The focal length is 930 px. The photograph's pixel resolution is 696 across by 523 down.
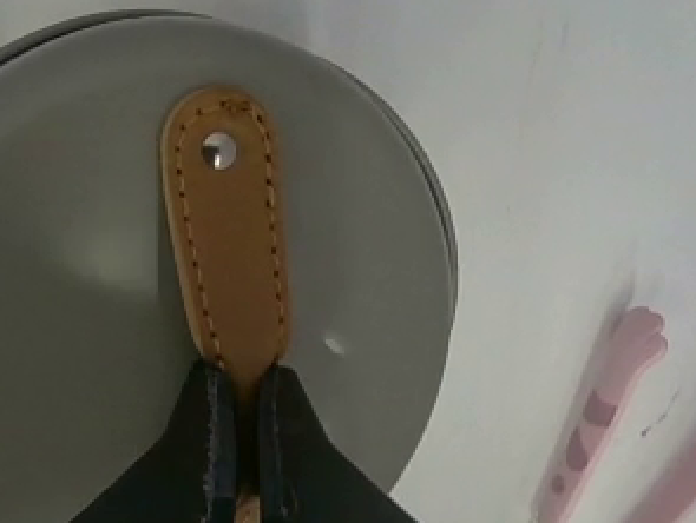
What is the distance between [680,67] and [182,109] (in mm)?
273

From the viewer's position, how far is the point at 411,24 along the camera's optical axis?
0.335m

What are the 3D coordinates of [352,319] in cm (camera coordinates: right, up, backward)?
(0.1, -1.0, -16.3)

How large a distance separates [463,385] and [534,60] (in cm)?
12.7

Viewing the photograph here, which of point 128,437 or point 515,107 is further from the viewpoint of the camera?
point 515,107

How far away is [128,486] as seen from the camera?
9.2 cm

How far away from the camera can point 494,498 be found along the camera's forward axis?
1.261ft

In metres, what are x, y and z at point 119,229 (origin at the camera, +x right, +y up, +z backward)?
(-0.037, 0.005, -0.148)

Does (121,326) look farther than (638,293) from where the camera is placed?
No

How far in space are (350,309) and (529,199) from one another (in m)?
0.212

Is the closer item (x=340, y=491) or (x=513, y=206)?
(x=340, y=491)

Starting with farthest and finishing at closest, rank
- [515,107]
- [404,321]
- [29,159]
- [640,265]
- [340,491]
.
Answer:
[640,265], [515,107], [404,321], [29,159], [340,491]

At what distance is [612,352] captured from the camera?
1.228 feet

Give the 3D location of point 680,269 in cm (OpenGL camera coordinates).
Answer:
(13.2, -0.3, -38.3)

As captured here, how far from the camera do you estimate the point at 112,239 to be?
0.485 feet

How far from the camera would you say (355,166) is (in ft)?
0.522

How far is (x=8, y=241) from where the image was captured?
14.2cm

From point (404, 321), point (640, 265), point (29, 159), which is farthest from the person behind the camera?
point (640, 265)

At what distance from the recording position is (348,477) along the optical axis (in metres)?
0.096

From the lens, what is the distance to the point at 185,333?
15.5cm

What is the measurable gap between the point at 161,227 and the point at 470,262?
0.225 metres

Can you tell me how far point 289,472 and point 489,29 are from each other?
0.901 feet
